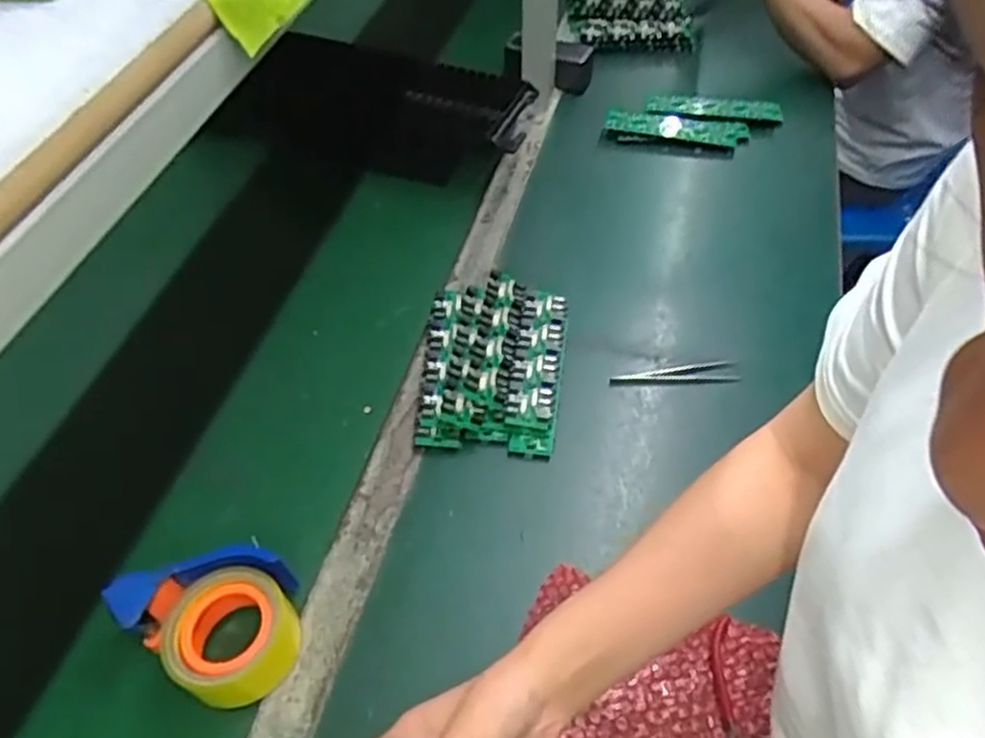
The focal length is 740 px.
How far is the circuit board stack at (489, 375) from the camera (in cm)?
76.7
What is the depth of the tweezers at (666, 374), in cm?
76.5
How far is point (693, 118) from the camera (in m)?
1.011
